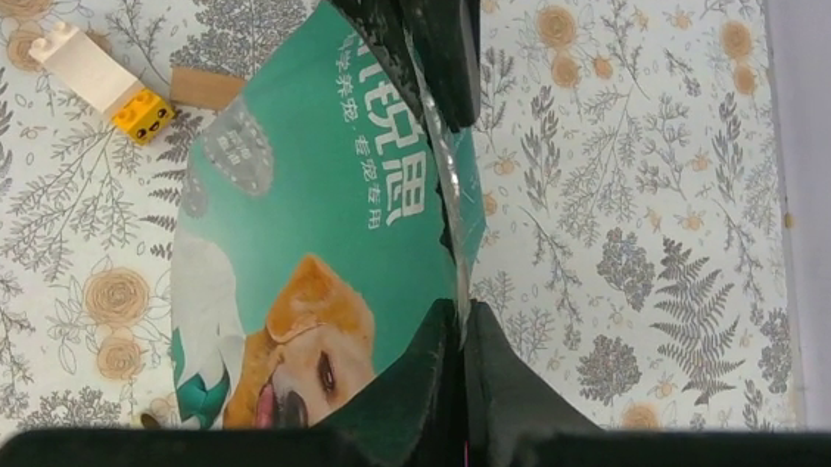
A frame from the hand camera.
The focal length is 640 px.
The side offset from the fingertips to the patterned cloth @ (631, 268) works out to fifteen centimetres to the right.
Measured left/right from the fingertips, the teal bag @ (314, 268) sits five centimetres to the left.
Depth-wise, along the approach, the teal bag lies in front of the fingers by five centimetres.
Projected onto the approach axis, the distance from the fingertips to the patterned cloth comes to twenty-six centimetres.
